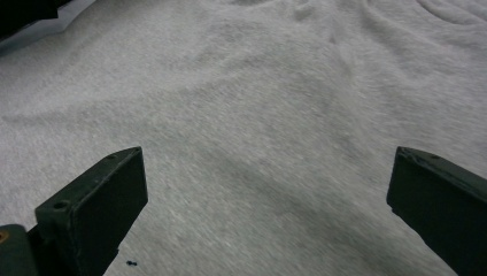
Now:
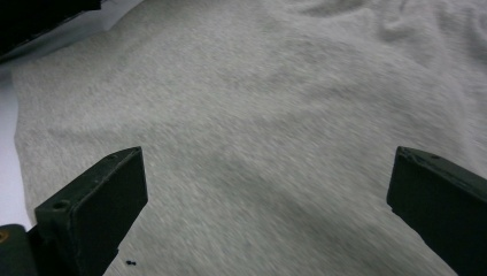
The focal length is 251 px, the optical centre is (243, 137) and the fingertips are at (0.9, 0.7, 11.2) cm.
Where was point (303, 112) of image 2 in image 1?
[220, 80]
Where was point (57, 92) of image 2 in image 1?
[14, 87]
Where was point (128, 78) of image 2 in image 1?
[78, 70]
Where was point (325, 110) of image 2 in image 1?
[238, 78]
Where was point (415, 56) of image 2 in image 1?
[315, 29]
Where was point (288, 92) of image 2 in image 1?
[212, 67]
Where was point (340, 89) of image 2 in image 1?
[251, 59]
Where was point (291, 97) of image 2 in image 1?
[213, 70]
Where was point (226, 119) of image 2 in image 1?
[156, 91]
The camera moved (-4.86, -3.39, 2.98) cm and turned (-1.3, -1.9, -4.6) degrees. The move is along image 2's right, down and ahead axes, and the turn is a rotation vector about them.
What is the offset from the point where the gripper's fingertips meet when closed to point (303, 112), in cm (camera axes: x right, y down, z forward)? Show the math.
In image 1: (220, 80)
Lens distortion: small
With the camera's turn undone = (220, 80) rotated by (1.3, 1.9, 4.6) degrees = (233, 73)
Disparity in x = 233 - 303 = -70 px
Pixels from centre = 233 - 243 = -10 px
Depth = (focal length · move right - pixels from centre · move ahead) / disparity = (251 · (-4.86) - (-10) · 2.98) / (-70) = (-1219.86 - (-29.8)) / (-70) = -1190.06 / (-70) = 17.0 cm
Right of the camera = (x - centre x) · depth / focal length = (303 - 243) · 17.0 / 251 = 4.1 cm
Down from the camera = (y - centre y) · depth / focal length = (112 - 137) · 17.0 / 251 = -1.7 cm
Offset = (right, down, depth) - fingertips = (4.1, -1.7, 17.0) - (0.9, 0.7, 11.2) = (3.2, -2.4, 5.8) cm
Would the fingertips close on that exact spot? no
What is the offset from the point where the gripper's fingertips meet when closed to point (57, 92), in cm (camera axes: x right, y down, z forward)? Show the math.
In image 1: (14, 87)
Lens distortion: small
With the camera's turn undone = (14, 87) rotated by (1.3, 1.9, 4.6) degrees = (32, 65)
Disparity in y = 65 - 92 = -27 px
Pixels from centre = 65 - 137 = -72 px
Depth = (focal length · move down - pixels from centre · move ahead) / disparity = (251 · (-3.39) - (-72) · 2.98) / (-27) = (-850.89 - (-214.56)) / (-27) = -636.33 / (-27) = 23.6 cm
Right of the camera ≈ -17.7 cm
Down from the camera ≈ -4.3 cm
Offset = (right, down, depth) - fingertips = (-17.7, -4.3, 23.6) - (0.9, 0.7, 11.2) = (-18.6, -5.0, 12.4) cm
Would the fingertips close on that exact spot? no
